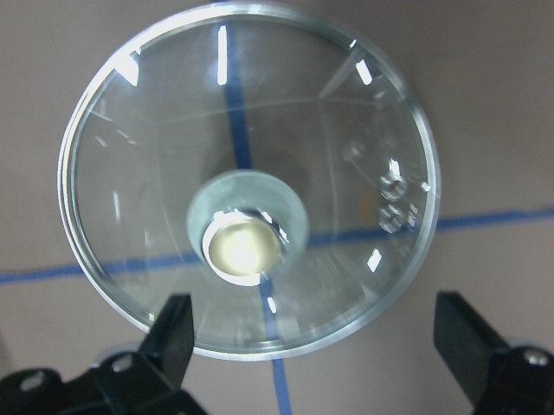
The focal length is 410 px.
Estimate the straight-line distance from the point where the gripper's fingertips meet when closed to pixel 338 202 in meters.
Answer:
0.102

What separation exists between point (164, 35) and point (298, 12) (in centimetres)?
7.2

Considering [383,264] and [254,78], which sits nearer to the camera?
[254,78]

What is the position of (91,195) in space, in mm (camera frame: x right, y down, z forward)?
(-118, -6, 247)

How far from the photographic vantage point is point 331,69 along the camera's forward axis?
220 mm

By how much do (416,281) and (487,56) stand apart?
5.64 inches

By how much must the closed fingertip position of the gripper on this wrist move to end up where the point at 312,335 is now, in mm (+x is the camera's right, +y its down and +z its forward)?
(8, 52, 126)

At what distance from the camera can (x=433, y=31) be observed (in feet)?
0.700

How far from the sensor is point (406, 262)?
0.265 m

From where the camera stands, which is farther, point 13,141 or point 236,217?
point 13,141

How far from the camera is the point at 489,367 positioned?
4.25 inches

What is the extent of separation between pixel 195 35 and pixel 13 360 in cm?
26.3

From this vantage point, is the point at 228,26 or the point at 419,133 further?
the point at 419,133

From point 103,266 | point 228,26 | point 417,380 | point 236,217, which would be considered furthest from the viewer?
point 417,380

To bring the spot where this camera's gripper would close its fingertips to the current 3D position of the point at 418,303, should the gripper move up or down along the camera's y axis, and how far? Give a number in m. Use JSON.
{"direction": "down", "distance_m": 0.029}

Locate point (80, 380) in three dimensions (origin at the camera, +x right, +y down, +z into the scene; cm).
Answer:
(-5.1, 4.4, 10.2)

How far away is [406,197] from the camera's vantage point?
24.9 cm

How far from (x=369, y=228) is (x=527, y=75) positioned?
123mm

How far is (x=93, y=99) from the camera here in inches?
8.90

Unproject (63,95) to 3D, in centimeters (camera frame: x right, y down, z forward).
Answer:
(-12.4, -6.2, 22.7)

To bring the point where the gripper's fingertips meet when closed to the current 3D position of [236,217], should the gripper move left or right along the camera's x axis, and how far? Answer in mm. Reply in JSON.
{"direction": "left", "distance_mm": 34}

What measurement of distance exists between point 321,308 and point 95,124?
0.183 m

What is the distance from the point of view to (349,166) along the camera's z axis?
0.241 meters

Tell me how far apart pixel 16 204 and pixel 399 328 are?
0.867 feet

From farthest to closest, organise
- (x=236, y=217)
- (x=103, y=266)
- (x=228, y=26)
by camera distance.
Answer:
(x=103, y=266), (x=228, y=26), (x=236, y=217)

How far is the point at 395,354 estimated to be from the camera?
0.294 m

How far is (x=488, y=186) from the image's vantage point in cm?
24.6
